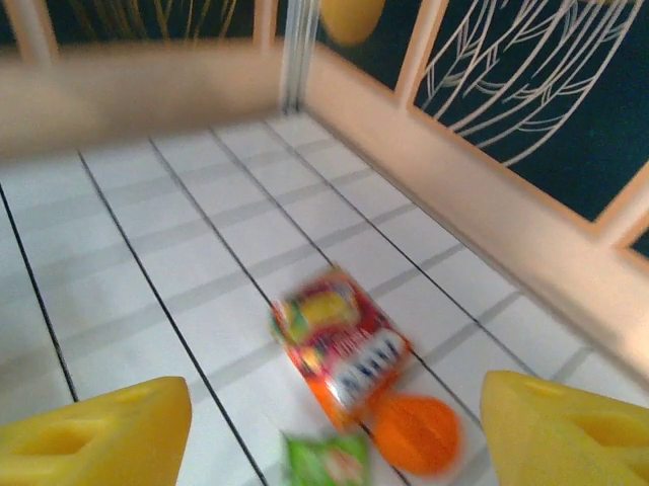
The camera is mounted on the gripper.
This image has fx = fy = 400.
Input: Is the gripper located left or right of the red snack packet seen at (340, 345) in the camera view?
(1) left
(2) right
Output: 1
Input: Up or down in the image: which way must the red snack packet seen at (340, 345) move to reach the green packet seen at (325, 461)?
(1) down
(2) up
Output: 1
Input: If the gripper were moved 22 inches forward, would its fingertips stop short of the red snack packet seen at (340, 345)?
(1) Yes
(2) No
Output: 2
